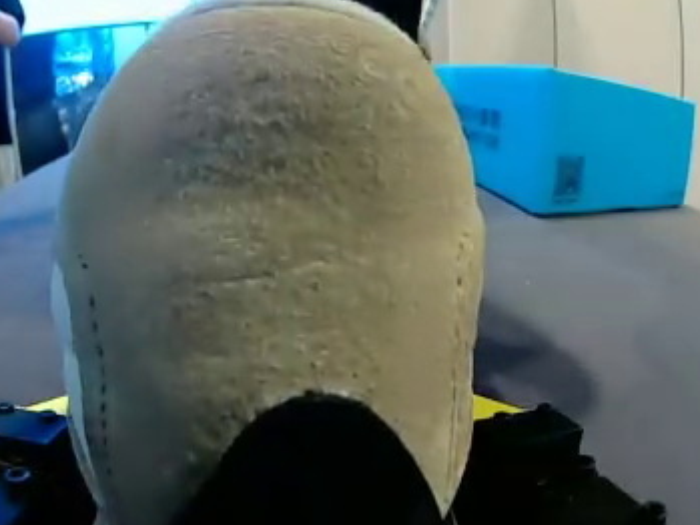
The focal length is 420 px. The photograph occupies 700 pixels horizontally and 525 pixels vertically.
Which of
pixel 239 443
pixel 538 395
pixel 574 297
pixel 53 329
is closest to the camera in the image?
pixel 239 443

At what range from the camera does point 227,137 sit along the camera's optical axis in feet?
0.180

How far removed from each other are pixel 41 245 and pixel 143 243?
32.9cm

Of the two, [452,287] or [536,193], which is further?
[536,193]

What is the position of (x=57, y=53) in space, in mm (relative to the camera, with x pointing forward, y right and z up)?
(1544, -1432, 1052)

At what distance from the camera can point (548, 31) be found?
1860 millimetres

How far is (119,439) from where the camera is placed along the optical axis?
0.175 feet

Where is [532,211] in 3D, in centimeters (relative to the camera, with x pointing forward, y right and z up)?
(38.7, 18.1, 4.7)

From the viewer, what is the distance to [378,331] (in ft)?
0.200

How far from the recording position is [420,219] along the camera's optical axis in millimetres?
65

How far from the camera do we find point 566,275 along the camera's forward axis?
0.887 feet

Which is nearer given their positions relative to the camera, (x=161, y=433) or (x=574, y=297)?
(x=161, y=433)

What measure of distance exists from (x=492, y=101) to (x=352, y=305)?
439mm

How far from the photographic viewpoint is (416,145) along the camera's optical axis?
0.064 m

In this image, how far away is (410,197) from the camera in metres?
0.064

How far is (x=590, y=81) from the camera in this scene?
1.105 feet

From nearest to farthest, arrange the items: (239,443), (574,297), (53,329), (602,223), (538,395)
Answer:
1. (239,443)
2. (538,395)
3. (53,329)
4. (574,297)
5. (602,223)

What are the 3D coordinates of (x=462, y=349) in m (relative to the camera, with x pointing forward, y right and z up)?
(0.072, 0.020, -0.015)

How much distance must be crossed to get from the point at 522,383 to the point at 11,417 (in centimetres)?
18.6

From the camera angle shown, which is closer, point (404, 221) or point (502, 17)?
point (404, 221)

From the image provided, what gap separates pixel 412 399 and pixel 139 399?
0.134 feet

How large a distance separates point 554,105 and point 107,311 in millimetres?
395
